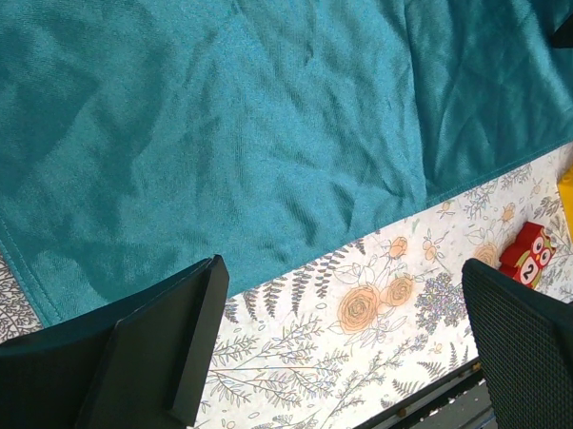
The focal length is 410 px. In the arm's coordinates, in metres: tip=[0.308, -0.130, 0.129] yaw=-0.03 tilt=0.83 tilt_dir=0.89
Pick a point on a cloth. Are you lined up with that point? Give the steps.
Cloth: pixel (189, 119)
Spot straight below the gripper: (234, 203)
Gap right in the image ~ -0.021 m
Gap up in the image ~ 0.049 m
Image right, in the arm's axes = (cos(yaw), sin(yaw)) = (cos(-0.03), sin(-0.03)) = (1.000, -0.030)
Image up, in the arm's axes = (-sin(yaw), cos(yaw)) = (0.030, 1.000)
Move = gap right * image right + gap up * image up = -0.021 * (1.000, -0.030) + 0.049 * (0.030, 1.000) = (-0.020, 0.050) m
Target = tip + move = (0.308, -0.130) + (-0.020, 0.050) = (0.288, -0.080) m
Distance to move = sqrt((-0.020)**2 + 0.050**2) = 0.054 m
Lined up (within 0.02 m)? 0.054 >= 0.02, so no
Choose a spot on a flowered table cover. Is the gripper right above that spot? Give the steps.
Flowered table cover: pixel (346, 333)
Spot straight below the gripper: (234, 203)
Gap right in the image ~ 0.084 m
Gap up in the image ~ -0.116 m
Image right, in the arm's axes = (cos(yaw), sin(yaw)) = (cos(-0.03), sin(-0.03)) = (1.000, -0.030)
Image up, in the arm's axes = (-sin(yaw), cos(yaw)) = (0.030, 1.000)
Move = gap right * image right + gap up * image up = 0.084 * (1.000, -0.030) + (-0.116) * (0.030, 1.000) = (0.081, -0.119) m
Target = tip + move = (0.308, -0.130) + (0.081, -0.119) = (0.389, -0.249) m
Distance to move = sqrt(0.081**2 + (-0.119)**2) = 0.144 m
Lined up (within 0.02 m)? 0.144 >= 0.02, so no
